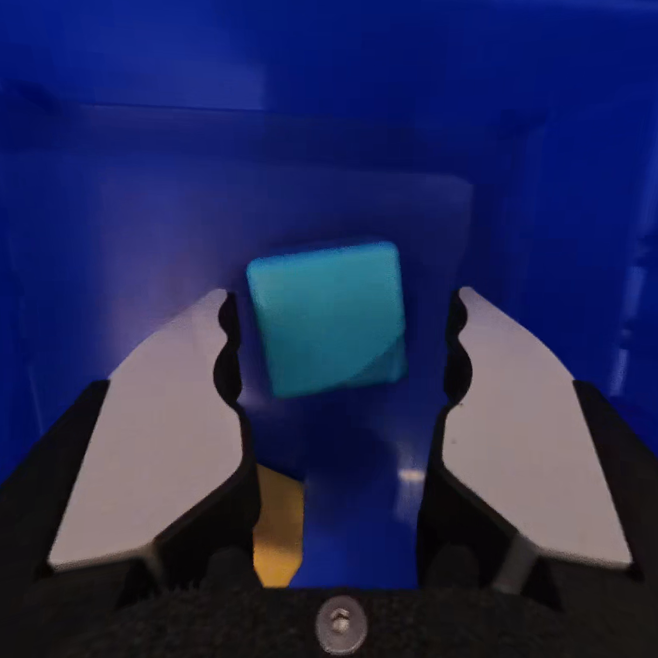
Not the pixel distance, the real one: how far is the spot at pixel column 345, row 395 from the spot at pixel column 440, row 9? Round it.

0.13 m

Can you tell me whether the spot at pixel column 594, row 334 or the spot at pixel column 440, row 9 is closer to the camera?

the spot at pixel column 440, row 9

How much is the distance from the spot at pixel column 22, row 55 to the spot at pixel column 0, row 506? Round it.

0.10 m

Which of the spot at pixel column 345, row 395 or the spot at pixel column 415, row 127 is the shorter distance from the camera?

the spot at pixel column 415, row 127

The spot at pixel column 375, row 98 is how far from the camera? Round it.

0.13 m

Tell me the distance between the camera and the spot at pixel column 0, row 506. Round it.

0.07 m

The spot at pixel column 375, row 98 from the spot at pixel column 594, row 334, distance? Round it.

0.10 m

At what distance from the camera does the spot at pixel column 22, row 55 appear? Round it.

0.11 m

